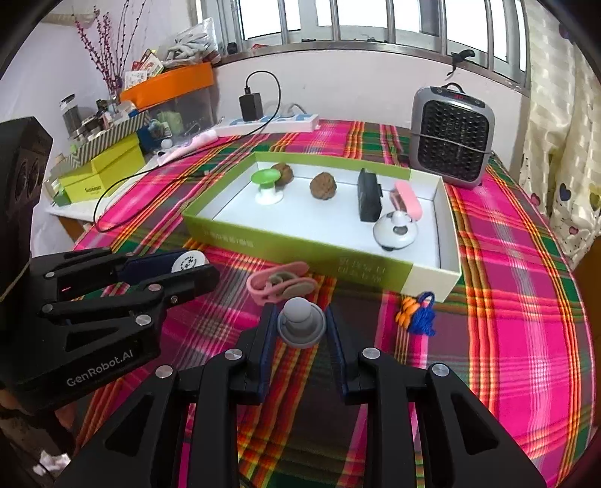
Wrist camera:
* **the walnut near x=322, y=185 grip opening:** 3 centimeters
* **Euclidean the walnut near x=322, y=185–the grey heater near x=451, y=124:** 19 centimeters
